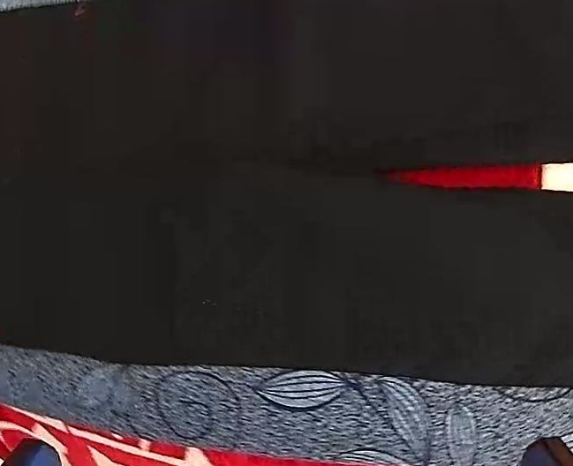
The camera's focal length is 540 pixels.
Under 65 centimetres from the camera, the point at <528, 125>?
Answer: Yes.
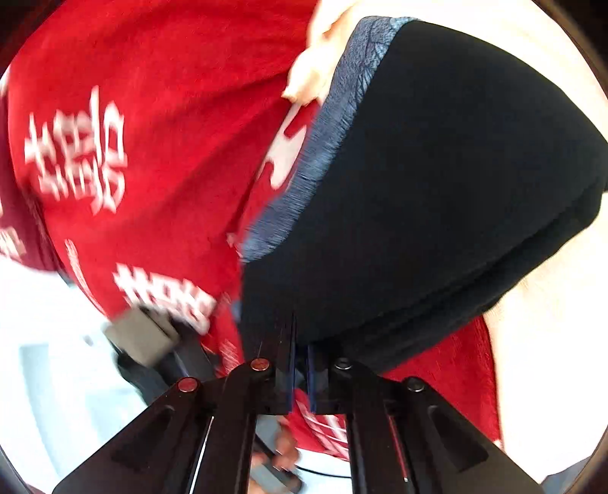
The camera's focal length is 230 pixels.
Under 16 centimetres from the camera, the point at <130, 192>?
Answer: No.
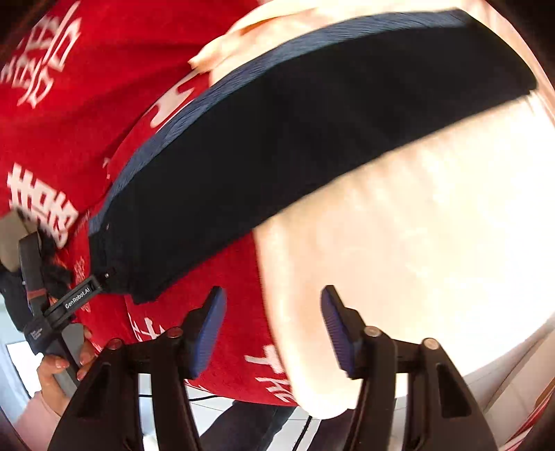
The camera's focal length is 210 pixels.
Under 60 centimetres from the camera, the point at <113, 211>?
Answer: Yes.
